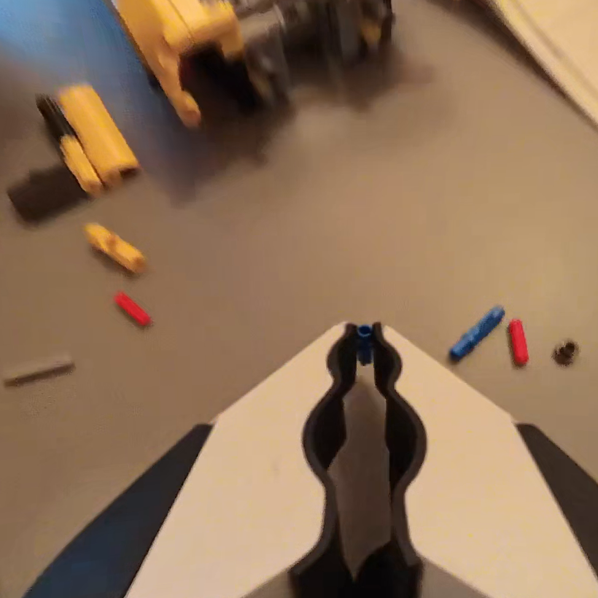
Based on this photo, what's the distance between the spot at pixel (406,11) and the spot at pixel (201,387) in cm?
18.9

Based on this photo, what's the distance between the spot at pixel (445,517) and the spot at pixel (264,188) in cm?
16.2

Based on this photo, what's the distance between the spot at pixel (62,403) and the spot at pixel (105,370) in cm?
1.8

